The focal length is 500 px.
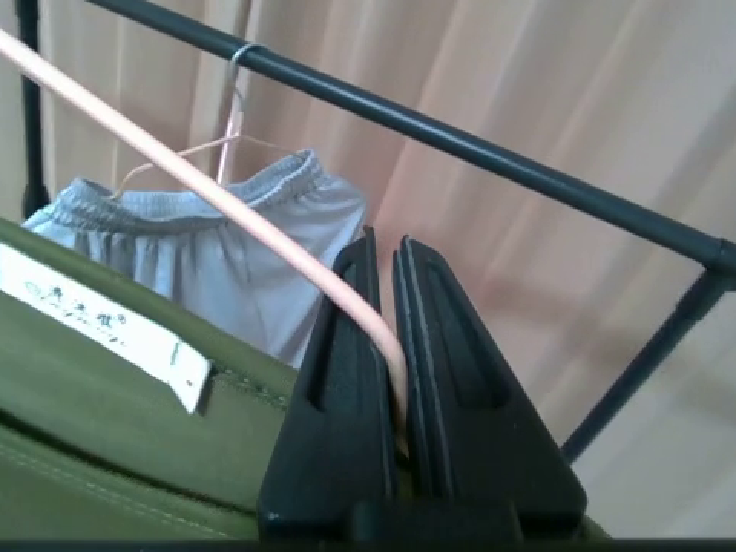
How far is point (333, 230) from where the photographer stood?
22.07 inches

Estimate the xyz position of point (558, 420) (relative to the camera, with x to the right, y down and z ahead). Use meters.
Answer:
(0.321, 0.245, 0.848)

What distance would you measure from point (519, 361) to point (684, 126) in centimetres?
40.1

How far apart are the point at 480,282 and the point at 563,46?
1.064 ft

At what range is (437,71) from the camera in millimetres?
583

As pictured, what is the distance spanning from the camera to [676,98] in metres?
0.54

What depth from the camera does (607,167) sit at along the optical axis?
23.35 inches

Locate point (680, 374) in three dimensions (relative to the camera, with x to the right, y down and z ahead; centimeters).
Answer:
(46.2, 14.7, 74.8)

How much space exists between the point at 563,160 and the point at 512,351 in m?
0.32

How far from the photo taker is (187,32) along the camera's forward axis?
41.6 centimetres

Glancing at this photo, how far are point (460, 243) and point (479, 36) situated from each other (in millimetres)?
265

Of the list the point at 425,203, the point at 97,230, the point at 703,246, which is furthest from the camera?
the point at 425,203

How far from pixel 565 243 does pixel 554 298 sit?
3.54 inches

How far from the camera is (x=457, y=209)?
672 mm

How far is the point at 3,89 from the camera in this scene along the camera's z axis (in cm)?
77.7

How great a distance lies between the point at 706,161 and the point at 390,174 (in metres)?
0.36

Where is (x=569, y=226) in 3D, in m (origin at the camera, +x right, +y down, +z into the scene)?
(0.257, -0.064, 0.645)

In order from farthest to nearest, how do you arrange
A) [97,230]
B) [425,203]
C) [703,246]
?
[425,203] > [97,230] > [703,246]

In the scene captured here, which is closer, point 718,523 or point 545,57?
point 545,57

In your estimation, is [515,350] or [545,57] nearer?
[545,57]

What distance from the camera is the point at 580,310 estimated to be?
71.5 cm

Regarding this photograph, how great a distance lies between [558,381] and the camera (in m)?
0.80
